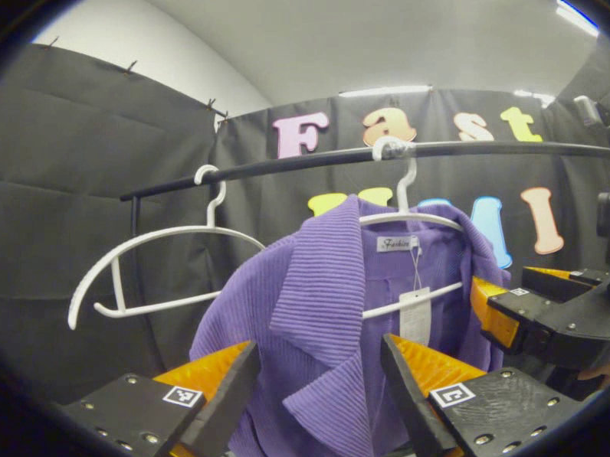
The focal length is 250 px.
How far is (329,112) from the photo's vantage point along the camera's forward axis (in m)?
1.101

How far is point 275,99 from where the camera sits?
2799mm

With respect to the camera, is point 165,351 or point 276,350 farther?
point 165,351

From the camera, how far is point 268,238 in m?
1.035

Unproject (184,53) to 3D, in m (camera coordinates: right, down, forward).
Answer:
(-0.995, -1.564, 1.297)

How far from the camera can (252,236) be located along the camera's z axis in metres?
1.058

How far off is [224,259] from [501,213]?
3.864 feet

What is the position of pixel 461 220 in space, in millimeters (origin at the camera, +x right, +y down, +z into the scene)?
(188, -9, 252)

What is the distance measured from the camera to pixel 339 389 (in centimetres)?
11.5

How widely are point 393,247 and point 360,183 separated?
767mm

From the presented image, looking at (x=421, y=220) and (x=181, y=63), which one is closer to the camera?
(x=421, y=220)

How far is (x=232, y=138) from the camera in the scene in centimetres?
125.2

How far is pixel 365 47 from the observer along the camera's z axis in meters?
1.709

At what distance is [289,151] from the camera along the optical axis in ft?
3.622

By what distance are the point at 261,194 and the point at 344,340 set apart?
102.3 cm

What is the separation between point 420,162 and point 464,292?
2.576 feet

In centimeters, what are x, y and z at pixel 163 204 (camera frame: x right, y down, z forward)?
(-63.8, -11.7, 97.1)

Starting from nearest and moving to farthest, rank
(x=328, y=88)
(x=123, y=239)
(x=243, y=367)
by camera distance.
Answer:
(x=243, y=367), (x=123, y=239), (x=328, y=88)

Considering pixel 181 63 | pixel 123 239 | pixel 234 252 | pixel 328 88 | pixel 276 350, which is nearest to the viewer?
pixel 276 350

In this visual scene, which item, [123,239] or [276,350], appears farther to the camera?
[123,239]

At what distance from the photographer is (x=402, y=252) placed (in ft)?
0.776

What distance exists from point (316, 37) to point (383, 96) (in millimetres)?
1429

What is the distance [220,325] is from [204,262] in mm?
1030
